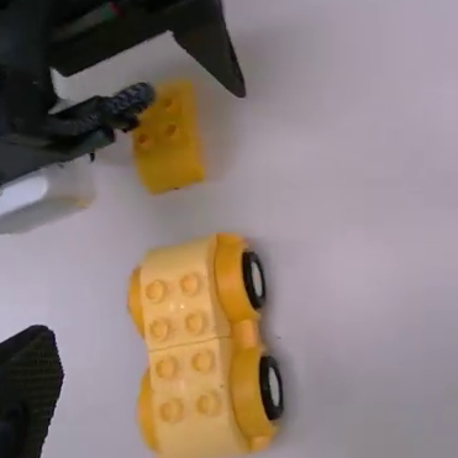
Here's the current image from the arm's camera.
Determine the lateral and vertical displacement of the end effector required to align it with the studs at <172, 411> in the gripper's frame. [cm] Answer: Left 4.7 centimeters and down 9.8 centimeters.
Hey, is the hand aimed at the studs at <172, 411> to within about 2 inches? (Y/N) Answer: N.
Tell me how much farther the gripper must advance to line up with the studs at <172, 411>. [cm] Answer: 6.2 centimeters.
